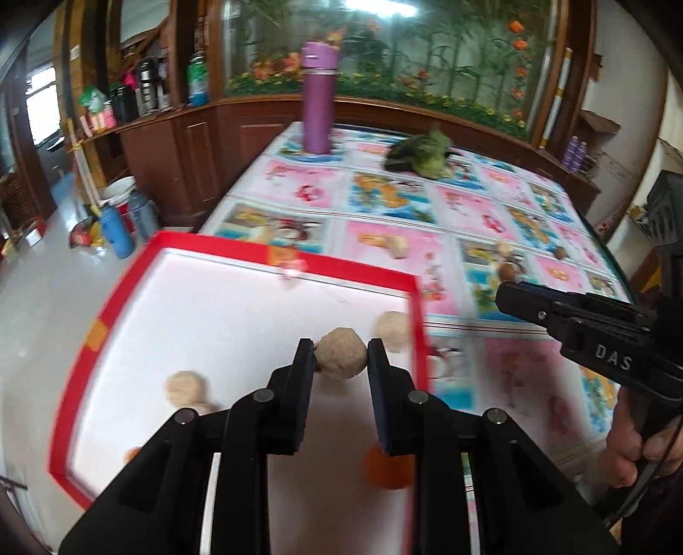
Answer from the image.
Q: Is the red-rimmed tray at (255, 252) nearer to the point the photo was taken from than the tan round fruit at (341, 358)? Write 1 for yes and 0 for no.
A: 0
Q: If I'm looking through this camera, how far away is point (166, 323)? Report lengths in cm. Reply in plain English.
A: The depth of point (166, 323) is 18.6 cm.
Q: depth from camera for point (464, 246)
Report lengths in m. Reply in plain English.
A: In camera coordinates, point (464, 246) has a depth of 0.310 m.
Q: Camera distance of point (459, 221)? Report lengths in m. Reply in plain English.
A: Point (459, 221) lies at roughly 0.348 m from the camera.
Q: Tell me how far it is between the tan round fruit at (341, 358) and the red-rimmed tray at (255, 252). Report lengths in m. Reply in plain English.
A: Between the tan round fruit at (341, 358) and the red-rimmed tray at (255, 252), the distance is 0.149 m.
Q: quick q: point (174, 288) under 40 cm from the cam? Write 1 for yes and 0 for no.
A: 1
